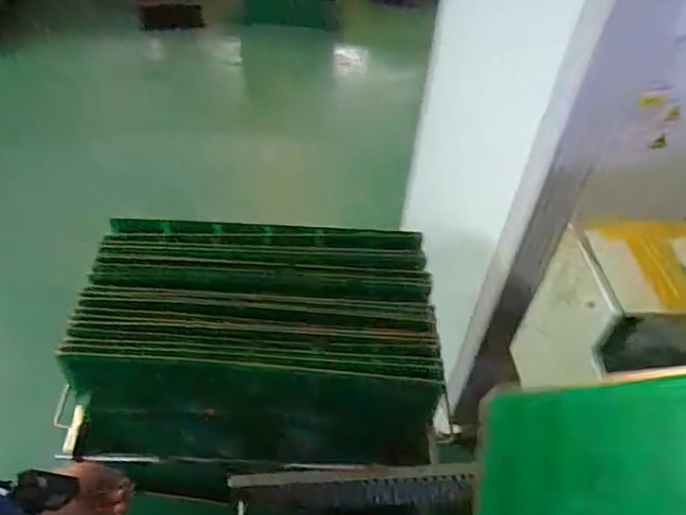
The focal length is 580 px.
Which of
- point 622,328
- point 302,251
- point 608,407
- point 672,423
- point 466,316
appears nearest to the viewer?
point 672,423

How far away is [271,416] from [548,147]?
0.664 m

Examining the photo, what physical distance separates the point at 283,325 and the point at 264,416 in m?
0.191

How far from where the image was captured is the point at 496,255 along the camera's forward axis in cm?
122.1

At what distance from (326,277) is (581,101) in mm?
512

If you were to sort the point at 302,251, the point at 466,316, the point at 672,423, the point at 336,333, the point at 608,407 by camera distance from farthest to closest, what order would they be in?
the point at 466,316
the point at 302,251
the point at 336,333
the point at 608,407
the point at 672,423

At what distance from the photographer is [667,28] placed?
853 mm

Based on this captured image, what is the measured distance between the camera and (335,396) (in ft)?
3.252

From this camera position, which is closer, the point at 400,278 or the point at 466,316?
the point at 400,278

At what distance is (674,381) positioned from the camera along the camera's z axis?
0.433 meters

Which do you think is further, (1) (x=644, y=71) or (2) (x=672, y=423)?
(1) (x=644, y=71)

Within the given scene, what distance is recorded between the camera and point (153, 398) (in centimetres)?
99.7

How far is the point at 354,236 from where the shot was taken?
1039 millimetres

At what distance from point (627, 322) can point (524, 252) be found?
1.707 ft

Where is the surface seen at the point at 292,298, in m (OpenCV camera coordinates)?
(-0.082, 0.066, 0.941)

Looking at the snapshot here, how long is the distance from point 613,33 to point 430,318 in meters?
0.505

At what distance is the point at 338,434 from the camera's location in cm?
98.7

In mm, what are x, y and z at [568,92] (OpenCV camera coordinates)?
(371, -271, 958)

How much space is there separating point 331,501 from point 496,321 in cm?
54.3

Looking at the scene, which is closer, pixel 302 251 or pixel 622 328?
pixel 622 328

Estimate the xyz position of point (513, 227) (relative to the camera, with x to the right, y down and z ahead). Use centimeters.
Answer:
(33.5, -5.9, 114.8)

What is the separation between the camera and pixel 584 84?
0.937 metres

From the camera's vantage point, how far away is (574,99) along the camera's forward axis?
965 mm
